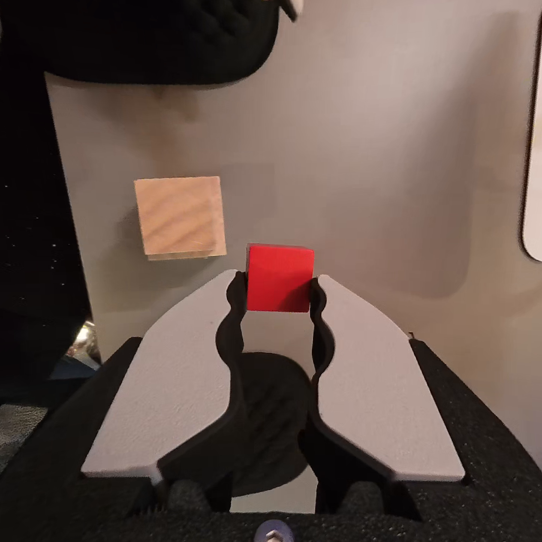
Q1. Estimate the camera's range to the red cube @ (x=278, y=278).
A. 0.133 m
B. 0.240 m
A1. A

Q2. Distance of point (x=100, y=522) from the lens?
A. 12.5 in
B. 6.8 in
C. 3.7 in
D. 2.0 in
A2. D

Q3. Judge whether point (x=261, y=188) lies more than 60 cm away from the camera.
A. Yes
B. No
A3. B

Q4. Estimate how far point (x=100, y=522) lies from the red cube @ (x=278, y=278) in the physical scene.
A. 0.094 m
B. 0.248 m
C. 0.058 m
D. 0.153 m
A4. A

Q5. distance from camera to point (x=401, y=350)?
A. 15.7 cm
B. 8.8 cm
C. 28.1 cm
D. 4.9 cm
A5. B

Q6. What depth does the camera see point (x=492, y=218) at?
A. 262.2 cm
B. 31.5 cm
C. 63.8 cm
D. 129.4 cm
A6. B

